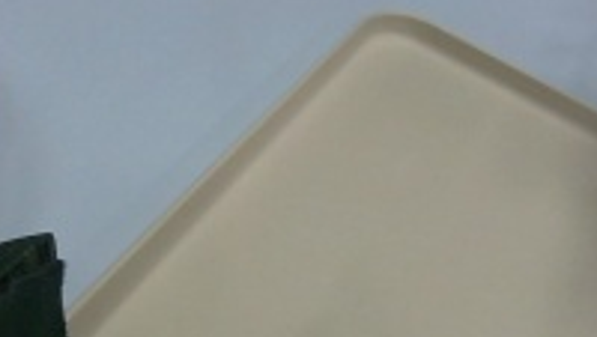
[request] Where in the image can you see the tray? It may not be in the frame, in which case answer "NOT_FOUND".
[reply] (464, 150)
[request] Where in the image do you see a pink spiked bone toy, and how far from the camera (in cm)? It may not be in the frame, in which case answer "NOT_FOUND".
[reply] NOT_FOUND
